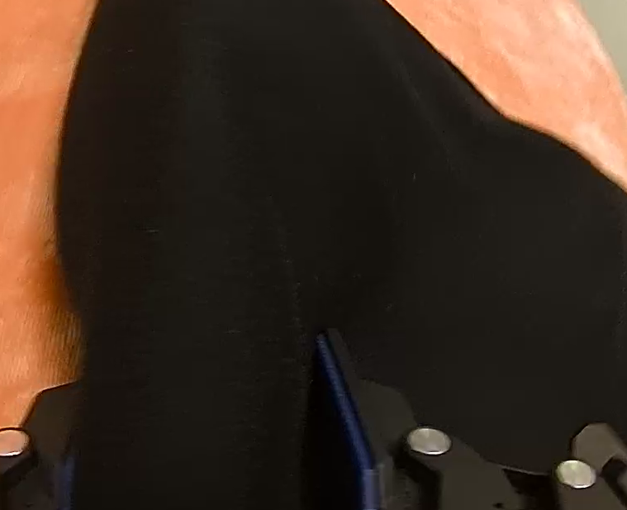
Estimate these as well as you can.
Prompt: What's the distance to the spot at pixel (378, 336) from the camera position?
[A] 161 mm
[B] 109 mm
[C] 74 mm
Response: A

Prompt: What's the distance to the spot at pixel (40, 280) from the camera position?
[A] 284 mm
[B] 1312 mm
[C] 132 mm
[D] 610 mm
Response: C

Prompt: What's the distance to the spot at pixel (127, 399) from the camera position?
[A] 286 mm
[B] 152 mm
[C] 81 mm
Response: C

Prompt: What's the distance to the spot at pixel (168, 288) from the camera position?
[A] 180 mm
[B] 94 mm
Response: B

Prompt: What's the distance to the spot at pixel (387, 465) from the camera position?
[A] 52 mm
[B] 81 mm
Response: B

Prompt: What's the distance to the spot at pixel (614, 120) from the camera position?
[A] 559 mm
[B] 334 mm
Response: A

